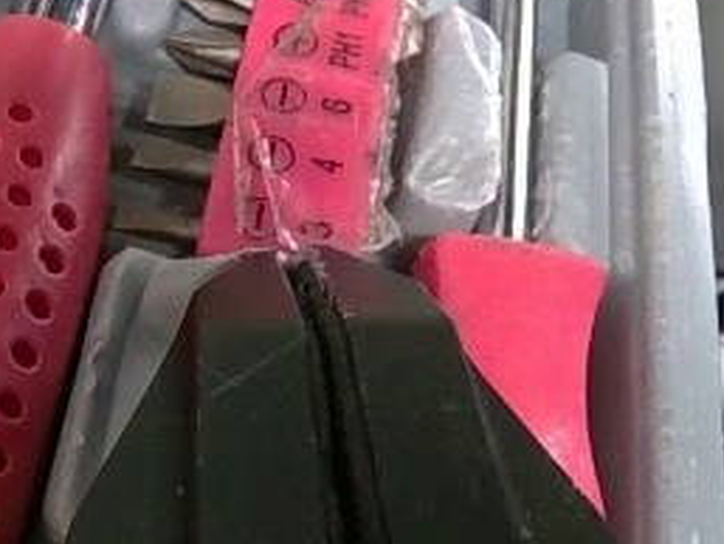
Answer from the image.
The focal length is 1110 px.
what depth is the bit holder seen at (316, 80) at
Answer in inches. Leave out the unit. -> 4.9
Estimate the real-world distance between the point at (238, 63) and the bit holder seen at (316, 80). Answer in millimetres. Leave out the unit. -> 10
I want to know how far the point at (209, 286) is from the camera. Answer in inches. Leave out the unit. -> 3.6
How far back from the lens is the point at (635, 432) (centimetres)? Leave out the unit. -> 11.7
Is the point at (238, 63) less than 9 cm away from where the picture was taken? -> no
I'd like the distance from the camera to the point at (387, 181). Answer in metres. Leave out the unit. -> 0.124
